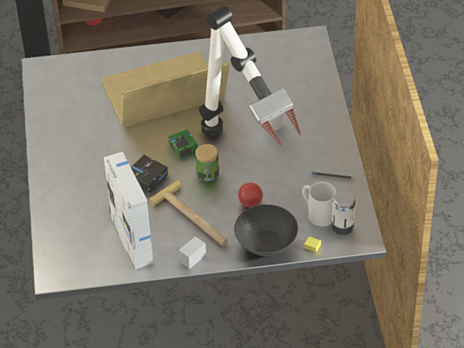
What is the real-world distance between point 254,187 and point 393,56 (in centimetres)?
57.4

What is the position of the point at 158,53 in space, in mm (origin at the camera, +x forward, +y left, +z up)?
(5001, 247, 405)

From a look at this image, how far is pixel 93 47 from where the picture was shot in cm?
570.5

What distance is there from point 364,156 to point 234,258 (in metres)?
1.010

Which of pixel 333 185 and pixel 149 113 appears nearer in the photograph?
pixel 333 185

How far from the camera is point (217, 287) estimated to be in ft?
17.905

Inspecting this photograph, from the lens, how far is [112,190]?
14.215ft

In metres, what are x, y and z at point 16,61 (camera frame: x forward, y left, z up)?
(6.308, 0.912, 0.477)

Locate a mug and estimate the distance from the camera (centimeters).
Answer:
(320,203), 439.1 centimeters

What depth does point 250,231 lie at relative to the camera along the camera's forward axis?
444.6 cm

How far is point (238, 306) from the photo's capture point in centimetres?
539.6

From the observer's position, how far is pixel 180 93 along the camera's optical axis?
15.437ft

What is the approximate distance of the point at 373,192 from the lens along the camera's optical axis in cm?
512.7

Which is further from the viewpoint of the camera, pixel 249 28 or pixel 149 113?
pixel 249 28

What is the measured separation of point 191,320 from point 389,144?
110.0 centimetres

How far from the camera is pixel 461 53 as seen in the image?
6.273m

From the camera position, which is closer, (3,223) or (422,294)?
(422,294)

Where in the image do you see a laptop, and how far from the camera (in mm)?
(161, 91), 4650 mm

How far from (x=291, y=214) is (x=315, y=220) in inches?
3.19
